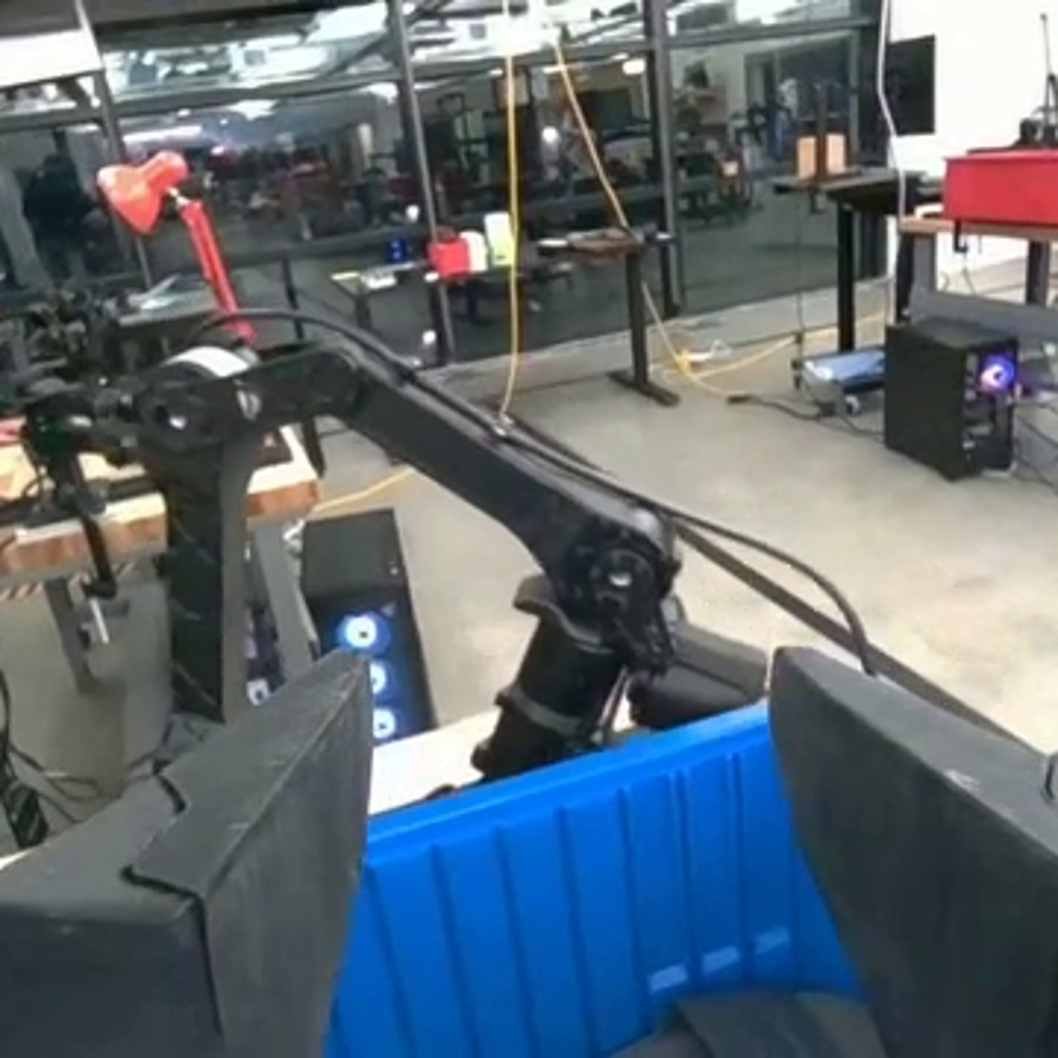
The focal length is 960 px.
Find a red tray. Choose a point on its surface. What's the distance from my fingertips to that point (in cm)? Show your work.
Where the fingertips would meet: at (596, 683), depth ≈ 10.9 cm
Red tray: at (1053, 183), depth ≈ 294.9 cm
Forward = object depth - fingertip depth = 294.9 - 10.9 = 284.0 cm
Right of the fingertips ≈ 169.9 cm
Down from the fingertips ≈ -106.2 cm
Straight-line distance = √(forward² + right² + down²) = √(284.0² + 169.9² + (-106.2)²) = 347.6 cm
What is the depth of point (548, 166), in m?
4.808
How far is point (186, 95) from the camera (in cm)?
454.1
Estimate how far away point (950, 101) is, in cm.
356.5
